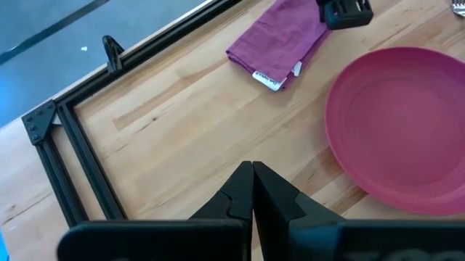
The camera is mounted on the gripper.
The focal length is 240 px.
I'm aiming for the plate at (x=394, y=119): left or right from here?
right
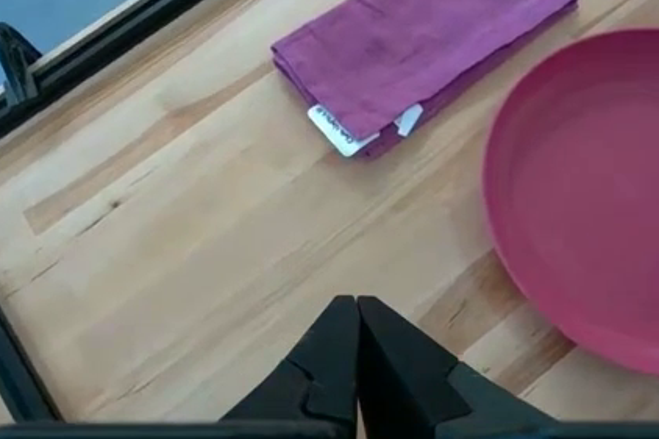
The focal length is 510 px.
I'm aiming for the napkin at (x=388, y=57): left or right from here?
right
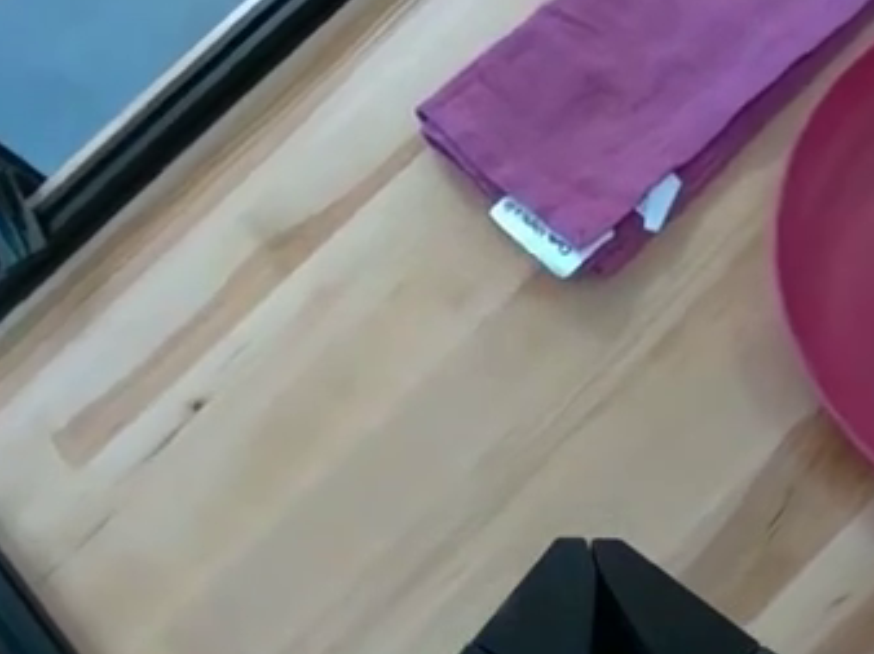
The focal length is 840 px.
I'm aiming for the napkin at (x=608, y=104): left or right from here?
right
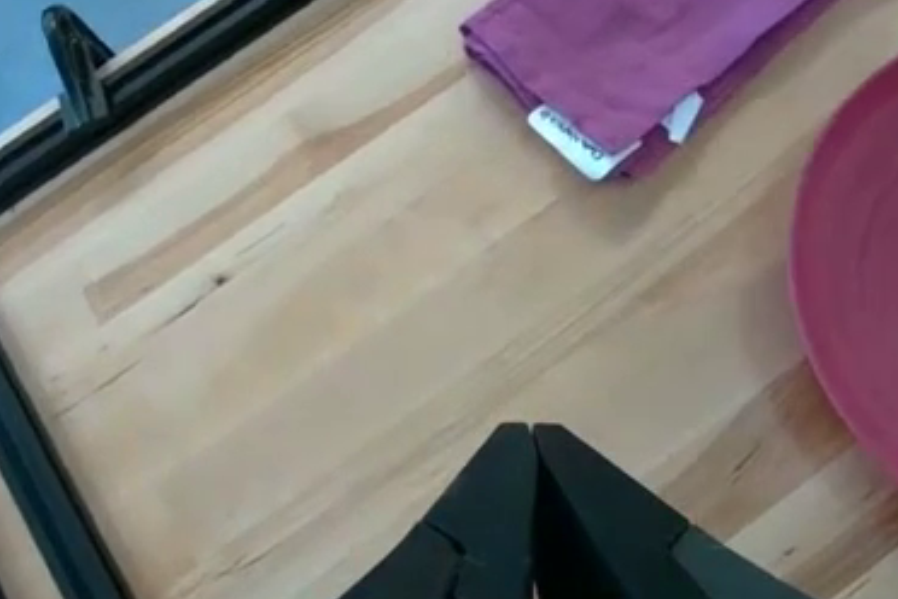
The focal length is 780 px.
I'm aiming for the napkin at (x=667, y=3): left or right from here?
right
